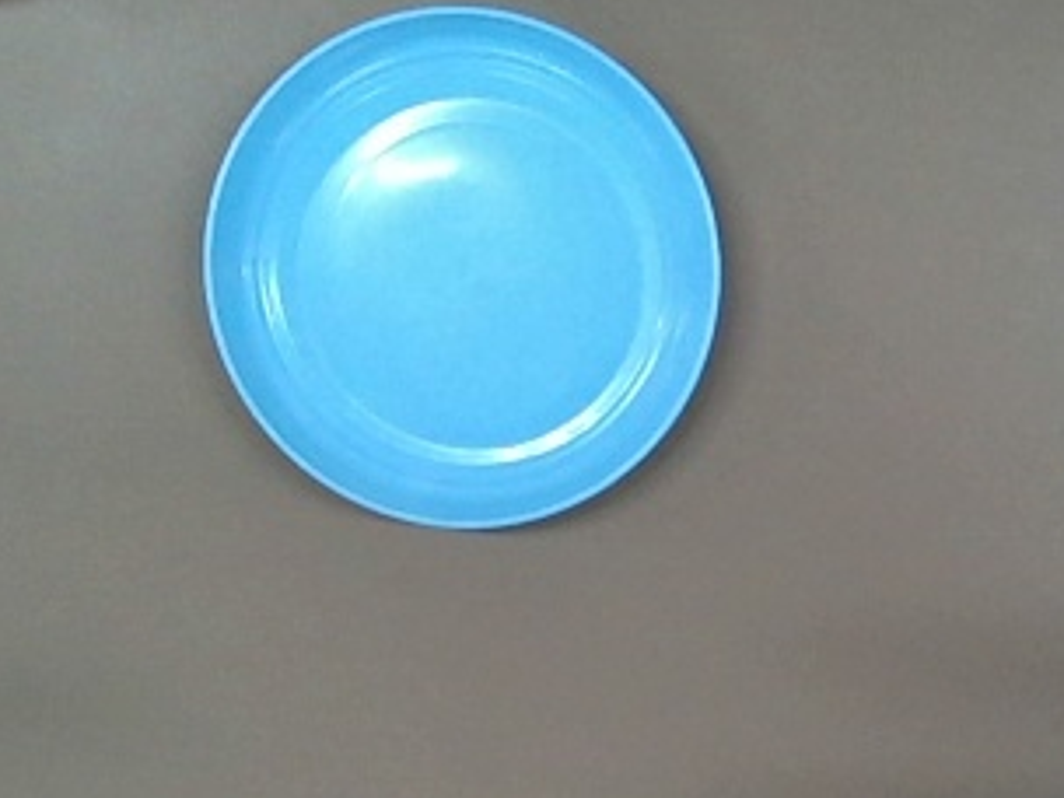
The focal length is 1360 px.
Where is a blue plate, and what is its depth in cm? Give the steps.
Pixel: (460, 222)
Opposite edges: (463, 8), (463, 526)
Span in the image = 526 - 8 = 518 px
True span ≈ 20.0 cm
Distance from the camera = focal length * true span / span in the image = 1360 * 20.0 / 518 = 52.5 cm
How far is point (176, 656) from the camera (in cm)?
57.3
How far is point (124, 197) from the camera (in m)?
0.537
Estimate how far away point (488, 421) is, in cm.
55.0
